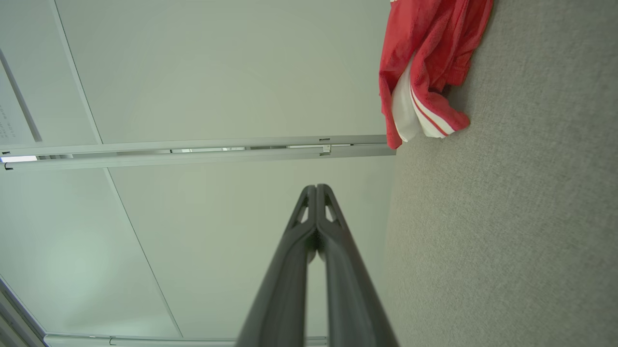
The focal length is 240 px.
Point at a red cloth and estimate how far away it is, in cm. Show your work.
Location: (434, 27)
Edge pixels: (380, 63), (464, 78)
Span in the image = √((464 - 380)² + (78 - 63)²) = 85 px
Physical span ≈ 7.3 cm
Depth = focal length × physical span / span in the image = 240 × 7.3 / 85 = 20.6 cm
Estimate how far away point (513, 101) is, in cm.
15.3
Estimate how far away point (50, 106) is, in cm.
71.0
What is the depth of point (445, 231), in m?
0.233
